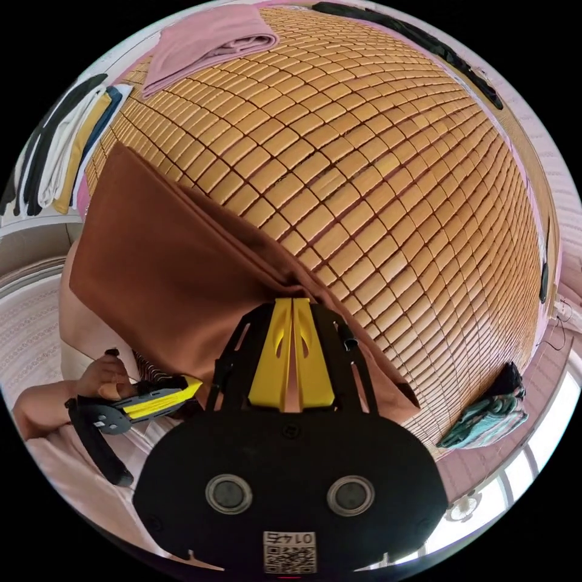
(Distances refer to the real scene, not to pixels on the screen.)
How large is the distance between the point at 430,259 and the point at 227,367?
0.754 ft

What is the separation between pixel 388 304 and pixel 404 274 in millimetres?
39

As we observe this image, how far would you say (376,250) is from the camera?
161 millimetres

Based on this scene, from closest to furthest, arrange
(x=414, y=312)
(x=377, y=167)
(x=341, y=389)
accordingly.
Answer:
(x=341, y=389) → (x=377, y=167) → (x=414, y=312)

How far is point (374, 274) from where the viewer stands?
167 mm

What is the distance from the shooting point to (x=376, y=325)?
0.182 meters

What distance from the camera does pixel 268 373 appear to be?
0.069 metres

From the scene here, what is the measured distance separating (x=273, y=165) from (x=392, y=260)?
0.521 feet

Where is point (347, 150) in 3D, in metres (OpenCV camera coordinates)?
(0.058, -0.153, 0.133)

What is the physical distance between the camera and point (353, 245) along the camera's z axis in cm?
16.0

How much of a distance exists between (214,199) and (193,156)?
6.8 centimetres

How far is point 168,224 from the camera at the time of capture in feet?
0.411

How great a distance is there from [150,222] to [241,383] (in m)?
0.172

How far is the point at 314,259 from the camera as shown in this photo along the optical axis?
16.3 centimetres

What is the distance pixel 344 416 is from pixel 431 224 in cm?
22.2

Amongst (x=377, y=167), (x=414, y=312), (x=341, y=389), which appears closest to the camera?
(x=341, y=389)

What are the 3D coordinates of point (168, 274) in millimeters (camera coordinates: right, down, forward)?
(-122, -22, 141)

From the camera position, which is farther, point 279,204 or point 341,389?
point 279,204

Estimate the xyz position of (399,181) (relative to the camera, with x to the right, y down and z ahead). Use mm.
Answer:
(120, -127, 140)

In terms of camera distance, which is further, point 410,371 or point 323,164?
point 410,371

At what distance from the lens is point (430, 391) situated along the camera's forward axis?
0.210m

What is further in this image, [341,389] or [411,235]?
[411,235]

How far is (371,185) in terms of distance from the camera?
0.143 metres
